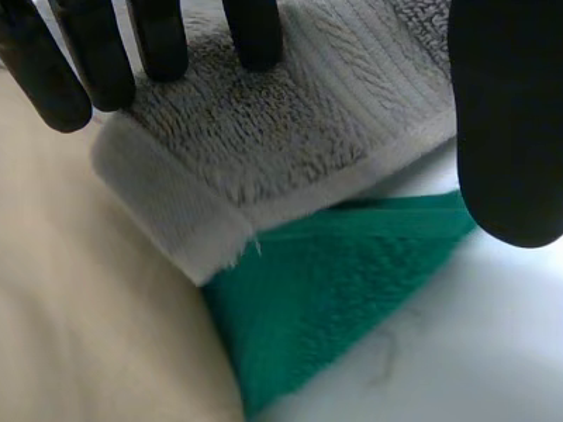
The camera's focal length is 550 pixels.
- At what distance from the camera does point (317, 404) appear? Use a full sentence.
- The depth of point (317, 404) is 14.9 cm.
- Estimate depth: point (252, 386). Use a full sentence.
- From the viewpoint of this photo, point (252, 386) is 15.6 cm away.
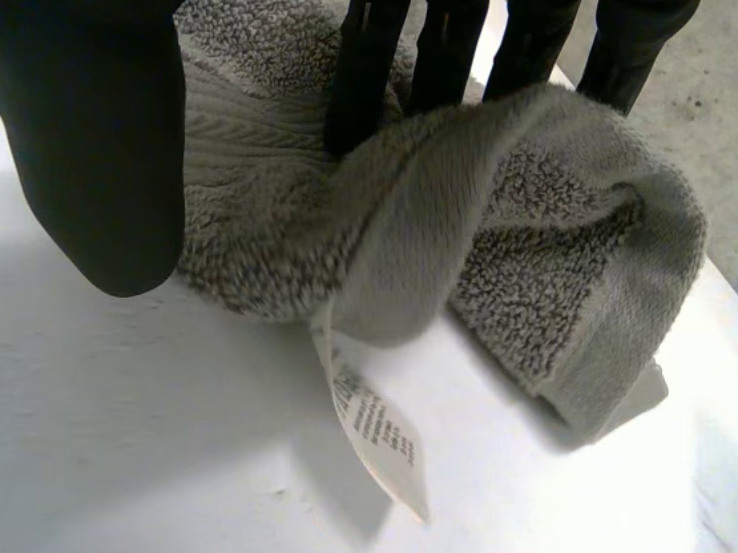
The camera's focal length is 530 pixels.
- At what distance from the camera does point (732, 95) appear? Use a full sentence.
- The depth of point (732, 95) is 49.2 cm.
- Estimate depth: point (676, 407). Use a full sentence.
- From the viewpoint of this photo, point (676, 407) is 25.2 cm away.
